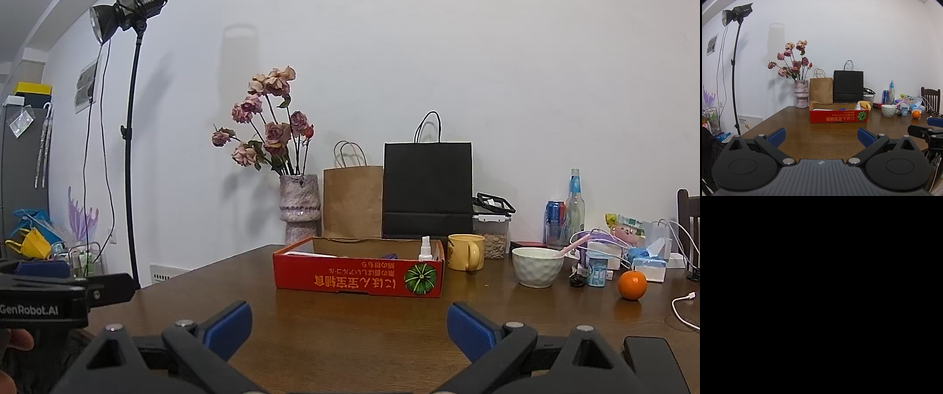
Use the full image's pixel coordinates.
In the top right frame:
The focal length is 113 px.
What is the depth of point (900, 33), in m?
0.888
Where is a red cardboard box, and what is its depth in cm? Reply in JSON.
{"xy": [838, 118], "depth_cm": 59.2}
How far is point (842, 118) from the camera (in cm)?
59.3
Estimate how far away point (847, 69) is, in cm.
100.0
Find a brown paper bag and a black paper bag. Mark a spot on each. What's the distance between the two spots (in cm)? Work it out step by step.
Brown paper bag: pixel (821, 90), depth: about 98.0 cm
Black paper bag: pixel (848, 86), depth: about 91.5 cm
Gap in the image plane: about 22.8 cm
Depth gap = 98.0 - 91.5 = 6.5 cm
Total distance = sqrt(gap in the image plane^2 + depth gap^2) = sqrt(22.8^2 + 6.5^2) = 23.7 cm
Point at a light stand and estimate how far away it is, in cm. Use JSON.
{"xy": [733, 73], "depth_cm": 72.7}
